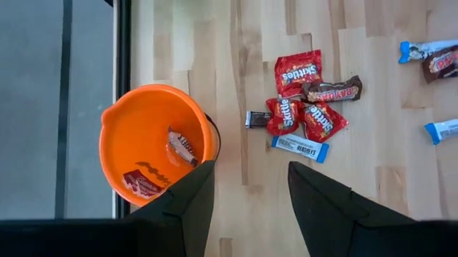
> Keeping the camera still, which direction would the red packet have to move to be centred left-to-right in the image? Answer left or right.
right
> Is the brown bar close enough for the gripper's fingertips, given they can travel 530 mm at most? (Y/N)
Y
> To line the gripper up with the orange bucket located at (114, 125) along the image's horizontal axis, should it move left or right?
left
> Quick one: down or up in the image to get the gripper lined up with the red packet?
down
